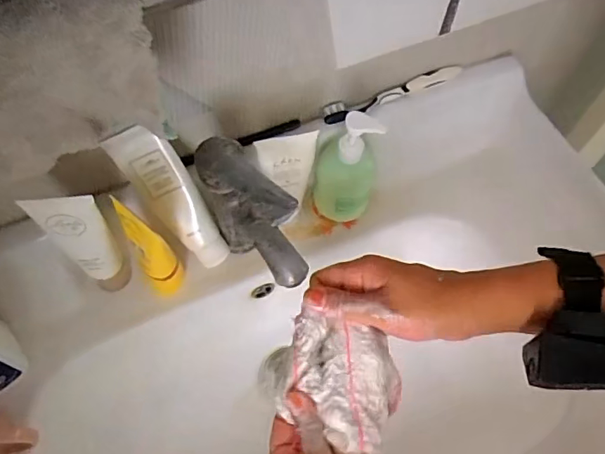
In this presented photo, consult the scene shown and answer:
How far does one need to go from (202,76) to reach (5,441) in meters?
0.349

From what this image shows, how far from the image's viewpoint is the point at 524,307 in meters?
0.340

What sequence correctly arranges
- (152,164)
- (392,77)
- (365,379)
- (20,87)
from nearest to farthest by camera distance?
(20,87), (365,379), (152,164), (392,77)

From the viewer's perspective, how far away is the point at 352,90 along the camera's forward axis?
570 millimetres

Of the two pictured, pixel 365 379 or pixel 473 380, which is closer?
pixel 365 379

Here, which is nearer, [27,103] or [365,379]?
[27,103]

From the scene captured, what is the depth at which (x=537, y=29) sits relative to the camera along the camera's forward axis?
2.087ft

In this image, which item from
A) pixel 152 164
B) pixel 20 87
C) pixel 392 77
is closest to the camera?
pixel 20 87

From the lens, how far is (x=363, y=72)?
55.5 centimetres

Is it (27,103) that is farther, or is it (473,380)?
(473,380)

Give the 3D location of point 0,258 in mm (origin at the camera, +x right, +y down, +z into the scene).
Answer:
(-299, 32, 500)

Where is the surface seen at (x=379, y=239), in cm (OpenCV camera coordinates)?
(9.1, 1.5, 59.7)

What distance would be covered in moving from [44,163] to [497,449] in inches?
18.44

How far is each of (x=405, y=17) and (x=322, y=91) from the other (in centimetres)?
19.4

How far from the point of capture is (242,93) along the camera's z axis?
0.503 m

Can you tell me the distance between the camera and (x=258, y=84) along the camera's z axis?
501 millimetres

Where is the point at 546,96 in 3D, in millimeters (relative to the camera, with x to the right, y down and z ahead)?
(369, -197, 765)

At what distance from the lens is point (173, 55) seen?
430 mm

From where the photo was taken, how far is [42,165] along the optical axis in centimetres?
33.3

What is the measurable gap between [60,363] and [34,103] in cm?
31.7

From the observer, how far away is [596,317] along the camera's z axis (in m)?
0.315

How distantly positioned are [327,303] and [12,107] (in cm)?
23.2

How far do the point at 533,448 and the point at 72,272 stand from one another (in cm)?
49.1
